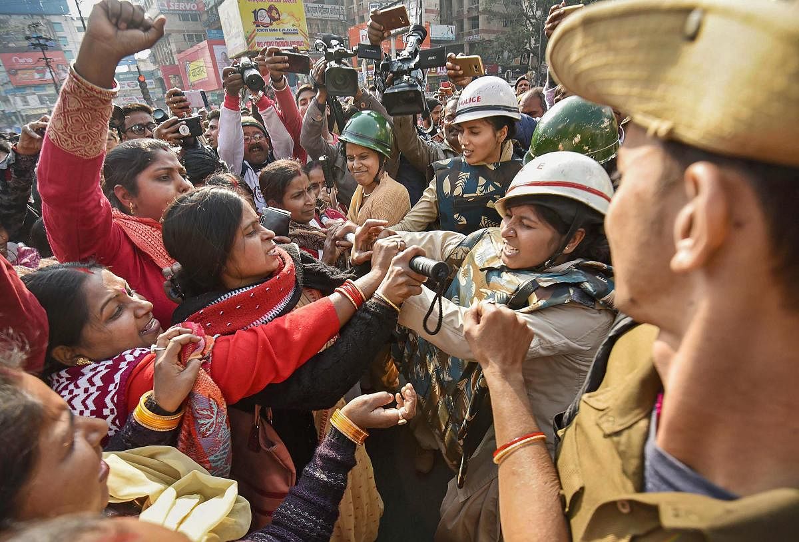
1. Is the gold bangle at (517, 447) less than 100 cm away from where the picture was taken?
yes
